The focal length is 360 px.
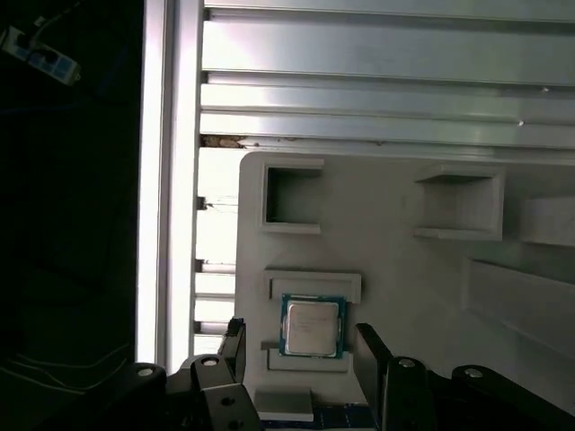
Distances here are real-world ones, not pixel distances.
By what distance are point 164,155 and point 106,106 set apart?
3.247 ft

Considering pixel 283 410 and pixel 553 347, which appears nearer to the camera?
pixel 553 347

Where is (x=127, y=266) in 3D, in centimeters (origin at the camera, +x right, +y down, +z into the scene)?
(-47.7, 13.2, 106.7)

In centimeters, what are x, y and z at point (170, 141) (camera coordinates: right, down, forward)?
(-7.3, -5.1, 22.6)

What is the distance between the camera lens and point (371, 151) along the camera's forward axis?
227 mm

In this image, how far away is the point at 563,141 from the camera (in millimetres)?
226

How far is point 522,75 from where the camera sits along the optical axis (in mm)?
224

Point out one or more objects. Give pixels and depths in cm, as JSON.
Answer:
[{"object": "cpu", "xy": [312, 326], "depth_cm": 20.8}, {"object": "pale grey fixture plate", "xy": [395, 260], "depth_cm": 22.0}, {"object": "ribbed metal table", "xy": [359, 54], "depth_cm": 22.4}]

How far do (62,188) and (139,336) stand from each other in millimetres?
1024

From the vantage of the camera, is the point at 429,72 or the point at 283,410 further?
the point at 429,72

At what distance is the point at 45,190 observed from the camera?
3.465ft

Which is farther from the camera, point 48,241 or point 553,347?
point 48,241

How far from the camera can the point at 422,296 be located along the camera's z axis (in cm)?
22.1

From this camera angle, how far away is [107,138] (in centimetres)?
105.3

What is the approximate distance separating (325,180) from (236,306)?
96 mm

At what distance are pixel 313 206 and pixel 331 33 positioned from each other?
0.110 m

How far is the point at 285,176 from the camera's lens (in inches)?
8.64

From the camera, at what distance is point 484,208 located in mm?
189
